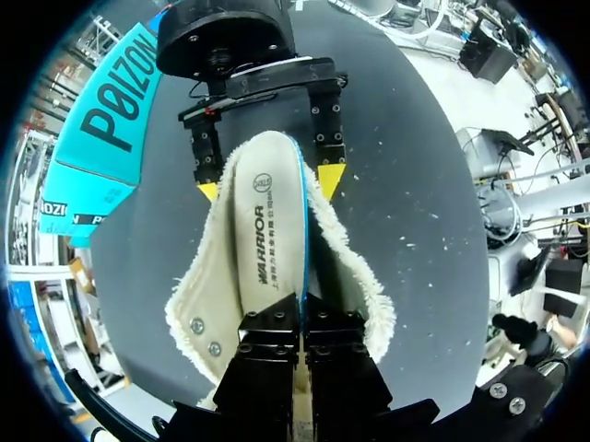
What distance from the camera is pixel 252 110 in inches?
7.18

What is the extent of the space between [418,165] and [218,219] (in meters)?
0.177

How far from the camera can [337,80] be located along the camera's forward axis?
0.098 metres

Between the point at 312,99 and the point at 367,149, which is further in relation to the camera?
the point at 367,149

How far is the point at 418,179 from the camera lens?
153 millimetres

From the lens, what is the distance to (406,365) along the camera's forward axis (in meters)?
0.139

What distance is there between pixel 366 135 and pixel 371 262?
11.7 centimetres

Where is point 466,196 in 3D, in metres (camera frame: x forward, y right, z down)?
(0.144, 0.170, -0.030)

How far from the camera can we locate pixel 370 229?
15.7 cm

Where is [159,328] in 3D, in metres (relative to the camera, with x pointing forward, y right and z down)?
(0.182, -0.189, 0.137)

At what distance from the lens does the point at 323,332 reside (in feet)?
0.240

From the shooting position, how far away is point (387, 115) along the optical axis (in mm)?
161

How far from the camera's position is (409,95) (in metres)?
0.159

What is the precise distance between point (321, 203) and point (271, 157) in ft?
0.145

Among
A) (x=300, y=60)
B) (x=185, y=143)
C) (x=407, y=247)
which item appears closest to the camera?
(x=300, y=60)

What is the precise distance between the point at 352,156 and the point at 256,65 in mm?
111

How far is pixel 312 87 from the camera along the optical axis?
0.103 m

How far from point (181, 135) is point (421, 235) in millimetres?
292

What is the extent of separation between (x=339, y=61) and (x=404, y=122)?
4.54 inches

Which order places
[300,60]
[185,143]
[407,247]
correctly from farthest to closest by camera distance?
[185,143], [407,247], [300,60]

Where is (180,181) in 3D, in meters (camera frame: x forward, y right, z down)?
(0.189, -0.137, -0.051)

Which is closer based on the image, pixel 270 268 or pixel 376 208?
pixel 270 268

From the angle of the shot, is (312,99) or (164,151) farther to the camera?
(164,151)
